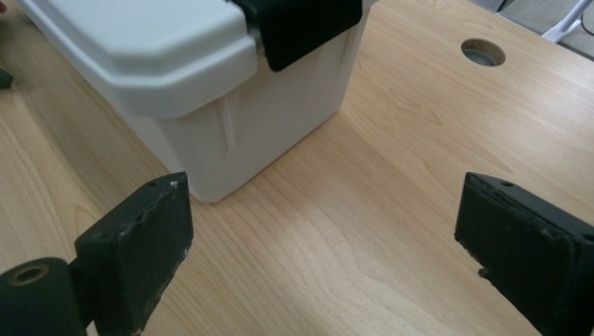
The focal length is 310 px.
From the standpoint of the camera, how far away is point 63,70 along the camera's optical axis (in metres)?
0.303

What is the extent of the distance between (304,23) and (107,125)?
0.713 ft

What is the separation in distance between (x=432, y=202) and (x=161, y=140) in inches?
7.91

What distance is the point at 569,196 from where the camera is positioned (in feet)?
0.816

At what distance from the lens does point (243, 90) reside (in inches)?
6.31

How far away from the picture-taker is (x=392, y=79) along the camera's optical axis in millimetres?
313

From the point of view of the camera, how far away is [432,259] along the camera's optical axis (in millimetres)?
217

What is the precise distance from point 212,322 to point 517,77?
1.219 feet

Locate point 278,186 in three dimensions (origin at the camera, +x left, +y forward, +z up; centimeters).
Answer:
(1.5, 24.2, -1.5)

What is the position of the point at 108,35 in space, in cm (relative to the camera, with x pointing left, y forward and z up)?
(7.0, 11.3, 4.9)

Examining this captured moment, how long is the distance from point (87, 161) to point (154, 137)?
10.7cm

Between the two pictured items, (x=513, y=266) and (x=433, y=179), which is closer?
(x=513, y=266)

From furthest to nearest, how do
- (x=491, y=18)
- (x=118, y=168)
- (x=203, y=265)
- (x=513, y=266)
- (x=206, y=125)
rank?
(x=491, y=18), (x=118, y=168), (x=203, y=265), (x=206, y=125), (x=513, y=266)

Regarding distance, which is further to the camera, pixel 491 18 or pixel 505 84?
pixel 491 18

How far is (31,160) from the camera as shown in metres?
0.246

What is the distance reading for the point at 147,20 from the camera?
0.386ft

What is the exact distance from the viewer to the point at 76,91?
288mm

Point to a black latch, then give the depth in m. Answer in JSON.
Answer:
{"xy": [301, 24], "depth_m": 0.138}
